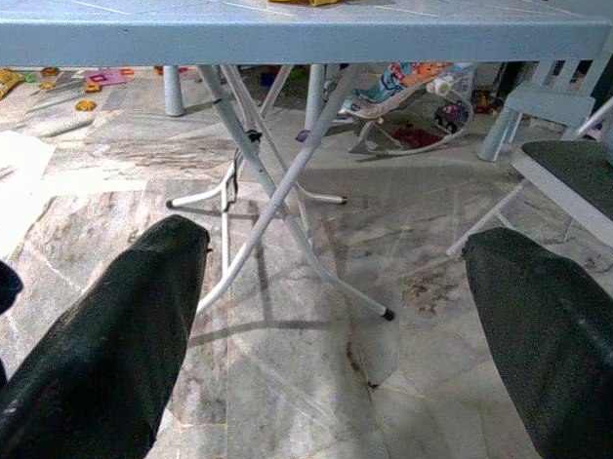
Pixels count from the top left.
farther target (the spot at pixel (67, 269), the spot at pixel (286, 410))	spot at pixel (67, 269)
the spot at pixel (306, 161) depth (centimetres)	70.6
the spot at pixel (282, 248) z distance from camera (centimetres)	117.4
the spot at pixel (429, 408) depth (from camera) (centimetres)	85.3
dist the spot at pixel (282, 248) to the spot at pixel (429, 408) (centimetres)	56.7
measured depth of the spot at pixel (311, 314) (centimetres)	100.4
